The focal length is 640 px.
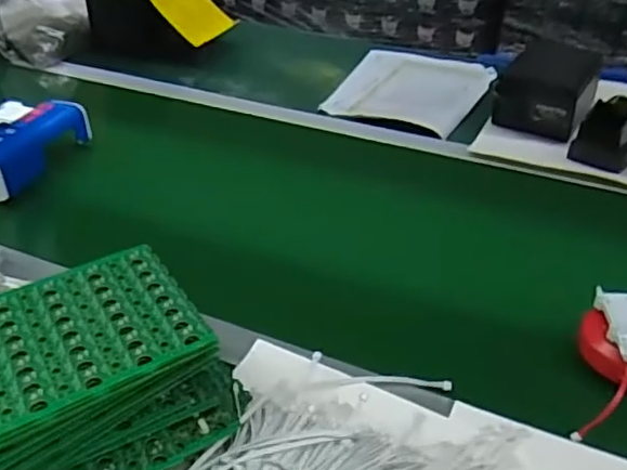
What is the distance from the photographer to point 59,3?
121.4cm

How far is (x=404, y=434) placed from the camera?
48.6cm

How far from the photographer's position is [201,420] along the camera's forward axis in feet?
1.461

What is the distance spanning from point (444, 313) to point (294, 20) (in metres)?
1.962

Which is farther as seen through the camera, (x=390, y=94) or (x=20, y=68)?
(x=20, y=68)

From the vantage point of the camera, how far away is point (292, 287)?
1.125 meters

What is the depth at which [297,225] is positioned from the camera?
1125 mm

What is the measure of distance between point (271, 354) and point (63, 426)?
0.689 feet

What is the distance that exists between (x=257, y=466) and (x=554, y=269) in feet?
2.188

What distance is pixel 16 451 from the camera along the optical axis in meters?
0.371

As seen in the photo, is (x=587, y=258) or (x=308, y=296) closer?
(x=587, y=258)

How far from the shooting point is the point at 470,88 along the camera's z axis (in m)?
1.087

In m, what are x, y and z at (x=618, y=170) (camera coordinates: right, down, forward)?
(0.417, -0.088, 0.867)

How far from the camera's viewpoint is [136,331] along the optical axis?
415 millimetres

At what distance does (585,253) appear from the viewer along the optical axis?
92.9 centimetres

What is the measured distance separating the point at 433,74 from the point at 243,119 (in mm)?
346

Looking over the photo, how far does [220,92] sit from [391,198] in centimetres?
33.3

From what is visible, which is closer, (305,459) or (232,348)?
(305,459)

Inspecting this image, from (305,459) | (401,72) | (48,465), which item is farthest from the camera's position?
(401,72)

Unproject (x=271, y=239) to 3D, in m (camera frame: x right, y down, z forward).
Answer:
(-0.075, 0.009, 1.144)

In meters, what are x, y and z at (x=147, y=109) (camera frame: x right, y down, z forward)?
(-0.304, -0.230, 1.191)

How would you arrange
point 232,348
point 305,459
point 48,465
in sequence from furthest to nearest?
point 232,348, point 305,459, point 48,465

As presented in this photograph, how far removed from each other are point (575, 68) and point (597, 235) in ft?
0.782
